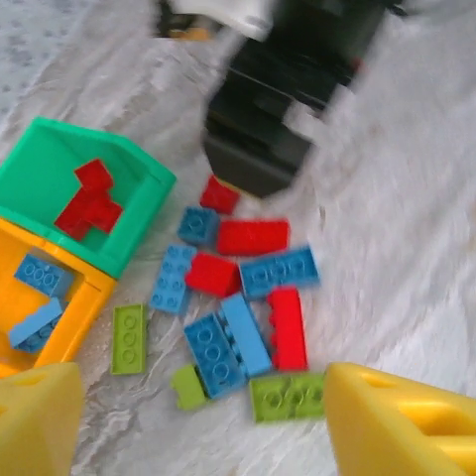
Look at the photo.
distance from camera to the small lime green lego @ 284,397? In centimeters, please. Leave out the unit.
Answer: 29.1
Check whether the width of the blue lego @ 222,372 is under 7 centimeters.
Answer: Yes.
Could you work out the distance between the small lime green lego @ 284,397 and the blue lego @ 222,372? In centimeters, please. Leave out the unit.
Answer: 5.1
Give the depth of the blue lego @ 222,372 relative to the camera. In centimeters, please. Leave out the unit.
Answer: 31.4
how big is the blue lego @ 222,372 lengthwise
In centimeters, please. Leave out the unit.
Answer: 6.4
